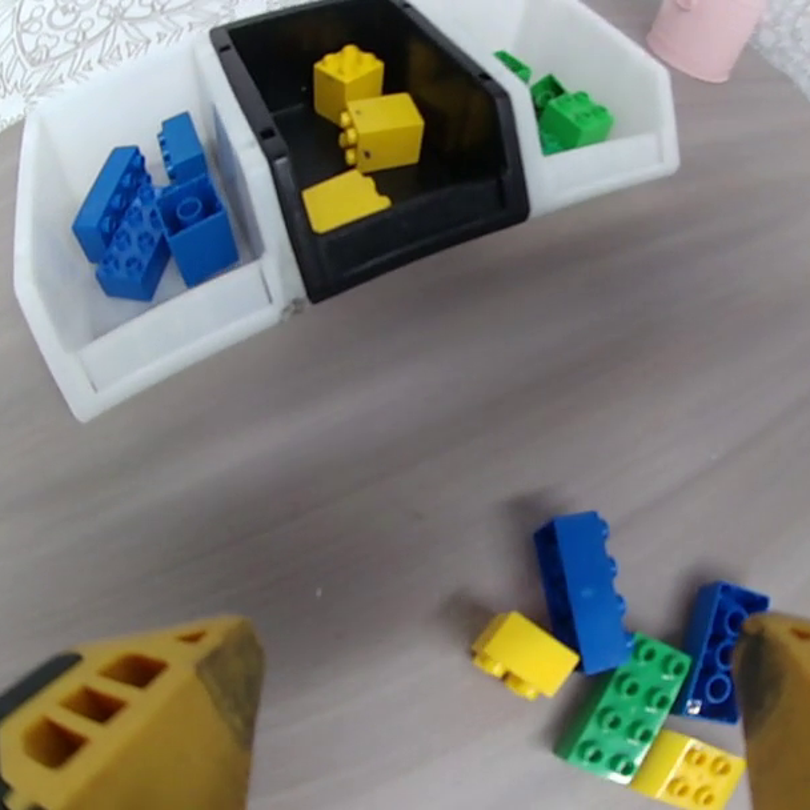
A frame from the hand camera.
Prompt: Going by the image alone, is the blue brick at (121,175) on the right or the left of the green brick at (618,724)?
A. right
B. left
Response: B. left

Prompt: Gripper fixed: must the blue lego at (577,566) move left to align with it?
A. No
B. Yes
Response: B. Yes

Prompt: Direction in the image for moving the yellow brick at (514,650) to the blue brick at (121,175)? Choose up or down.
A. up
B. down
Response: A. up

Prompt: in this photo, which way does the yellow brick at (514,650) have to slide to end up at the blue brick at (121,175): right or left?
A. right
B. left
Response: B. left

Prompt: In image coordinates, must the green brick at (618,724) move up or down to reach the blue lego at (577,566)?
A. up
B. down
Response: A. up

